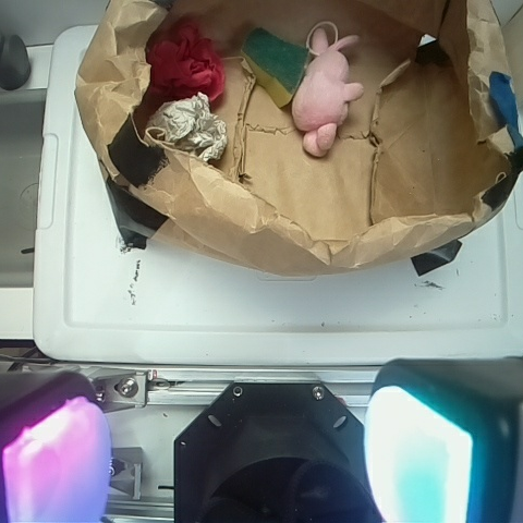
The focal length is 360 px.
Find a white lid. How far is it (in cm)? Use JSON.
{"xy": [275, 311], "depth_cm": 28.4}
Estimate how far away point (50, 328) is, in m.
0.293
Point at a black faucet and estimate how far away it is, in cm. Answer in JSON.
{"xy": [0, 63], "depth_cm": 30.3}
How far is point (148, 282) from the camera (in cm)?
29.1
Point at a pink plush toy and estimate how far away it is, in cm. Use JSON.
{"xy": [326, 78], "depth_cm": 26.2}
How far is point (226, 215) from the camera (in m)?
0.170
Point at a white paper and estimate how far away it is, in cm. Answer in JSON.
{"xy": [190, 125], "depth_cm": 24.8}
